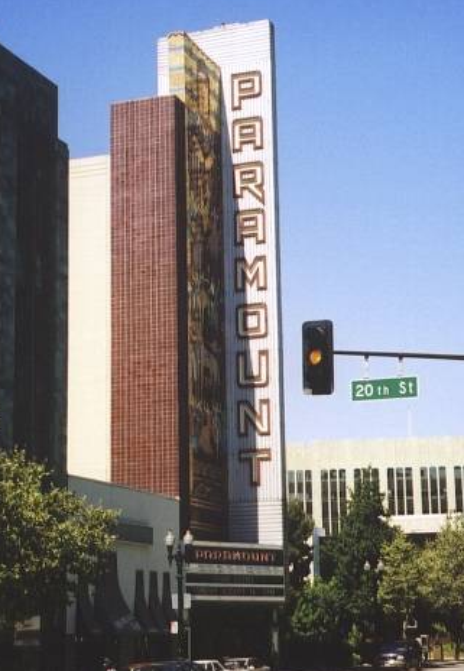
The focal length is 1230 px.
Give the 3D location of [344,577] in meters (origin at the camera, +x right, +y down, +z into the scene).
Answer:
(6.92, 14.85, 75.30)

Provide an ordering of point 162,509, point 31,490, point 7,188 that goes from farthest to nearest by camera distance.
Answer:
point 162,509, point 7,188, point 31,490

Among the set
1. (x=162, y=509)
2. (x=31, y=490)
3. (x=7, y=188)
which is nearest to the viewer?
(x=31, y=490)

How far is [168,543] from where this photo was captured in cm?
4578

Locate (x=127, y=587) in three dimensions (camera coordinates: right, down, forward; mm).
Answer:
(-4826, 11696, 56821)

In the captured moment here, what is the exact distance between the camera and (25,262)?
51273mm

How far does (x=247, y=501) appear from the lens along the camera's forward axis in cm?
7081

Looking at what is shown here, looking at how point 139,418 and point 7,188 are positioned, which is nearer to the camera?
point 7,188

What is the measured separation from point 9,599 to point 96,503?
18.9 m

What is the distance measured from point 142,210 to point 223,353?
9697mm

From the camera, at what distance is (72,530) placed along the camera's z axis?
127ft

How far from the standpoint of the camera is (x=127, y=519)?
2277 inches

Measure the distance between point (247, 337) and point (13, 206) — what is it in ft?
77.8

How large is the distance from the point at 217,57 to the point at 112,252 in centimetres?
1546

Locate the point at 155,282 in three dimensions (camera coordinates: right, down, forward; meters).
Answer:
(-4.18, -2.88, 66.84)

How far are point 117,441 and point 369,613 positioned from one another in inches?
788

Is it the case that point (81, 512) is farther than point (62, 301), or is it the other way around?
point (62, 301)

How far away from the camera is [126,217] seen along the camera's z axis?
68583 mm

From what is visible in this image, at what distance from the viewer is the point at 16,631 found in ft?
156

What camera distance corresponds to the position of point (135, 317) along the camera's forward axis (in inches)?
2639

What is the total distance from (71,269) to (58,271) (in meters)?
15.9

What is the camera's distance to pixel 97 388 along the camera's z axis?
6775 cm
